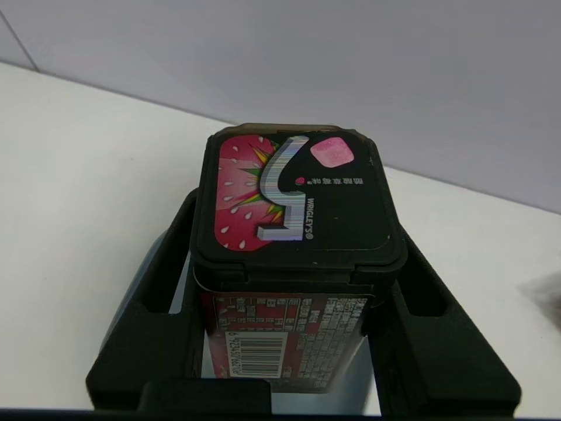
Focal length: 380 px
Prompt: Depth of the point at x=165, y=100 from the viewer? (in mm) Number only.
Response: 292

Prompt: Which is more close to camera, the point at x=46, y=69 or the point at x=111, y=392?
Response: point at x=111, y=392

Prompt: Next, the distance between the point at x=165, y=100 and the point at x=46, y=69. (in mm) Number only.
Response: 111

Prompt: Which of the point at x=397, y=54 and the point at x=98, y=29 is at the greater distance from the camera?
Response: point at x=98, y=29

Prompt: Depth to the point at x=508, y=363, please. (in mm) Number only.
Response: 228

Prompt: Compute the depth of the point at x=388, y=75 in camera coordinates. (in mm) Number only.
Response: 216

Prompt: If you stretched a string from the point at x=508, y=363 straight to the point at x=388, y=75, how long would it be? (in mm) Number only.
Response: 178

